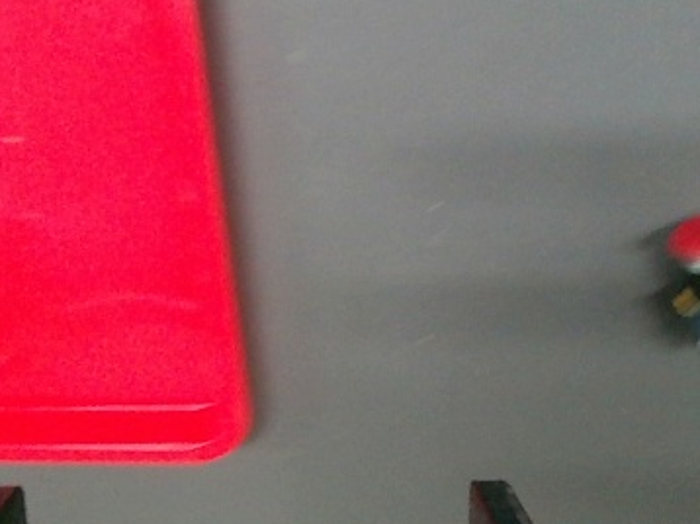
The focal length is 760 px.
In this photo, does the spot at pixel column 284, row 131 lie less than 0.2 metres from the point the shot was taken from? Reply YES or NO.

NO

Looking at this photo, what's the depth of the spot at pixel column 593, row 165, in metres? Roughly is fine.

Approx. 0.43 metres

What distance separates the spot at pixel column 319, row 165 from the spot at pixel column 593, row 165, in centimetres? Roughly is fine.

Approx. 15 centimetres

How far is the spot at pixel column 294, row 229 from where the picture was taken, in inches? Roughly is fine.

Approx. 18 inches

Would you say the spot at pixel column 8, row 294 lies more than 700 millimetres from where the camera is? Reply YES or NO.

NO

